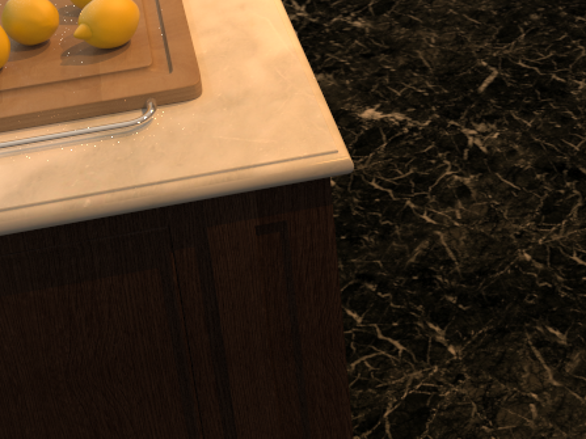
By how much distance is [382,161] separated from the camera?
298 centimetres

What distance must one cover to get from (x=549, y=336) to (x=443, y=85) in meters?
1.06

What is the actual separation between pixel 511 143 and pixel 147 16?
5.10 feet

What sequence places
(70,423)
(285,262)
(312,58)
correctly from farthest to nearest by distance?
1. (312,58)
2. (70,423)
3. (285,262)

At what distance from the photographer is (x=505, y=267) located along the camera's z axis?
260 cm

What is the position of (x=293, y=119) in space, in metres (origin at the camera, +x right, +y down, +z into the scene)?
(0.00, -0.12, 1.41)

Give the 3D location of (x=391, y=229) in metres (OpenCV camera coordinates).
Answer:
(0.23, 0.02, 2.74)

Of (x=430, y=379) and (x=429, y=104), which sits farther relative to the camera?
(x=429, y=104)

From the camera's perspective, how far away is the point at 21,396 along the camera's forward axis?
58.7 inches

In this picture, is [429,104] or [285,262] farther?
[429,104]

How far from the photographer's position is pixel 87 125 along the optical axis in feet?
4.73

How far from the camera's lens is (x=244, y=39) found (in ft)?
5.24

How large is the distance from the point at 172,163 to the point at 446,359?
1.17 metres

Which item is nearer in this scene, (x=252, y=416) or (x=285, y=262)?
(x=285, y=262)

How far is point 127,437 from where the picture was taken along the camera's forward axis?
156 centimetres

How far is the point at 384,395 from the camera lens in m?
2.32

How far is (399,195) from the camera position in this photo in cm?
285

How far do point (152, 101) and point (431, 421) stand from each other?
1051mm

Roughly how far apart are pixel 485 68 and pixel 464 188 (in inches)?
24.0

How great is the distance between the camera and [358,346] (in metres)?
2.43

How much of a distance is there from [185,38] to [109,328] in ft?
1.31

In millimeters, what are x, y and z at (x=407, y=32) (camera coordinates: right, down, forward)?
(356, -580, 3569)

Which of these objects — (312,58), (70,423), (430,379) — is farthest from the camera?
(312,58)
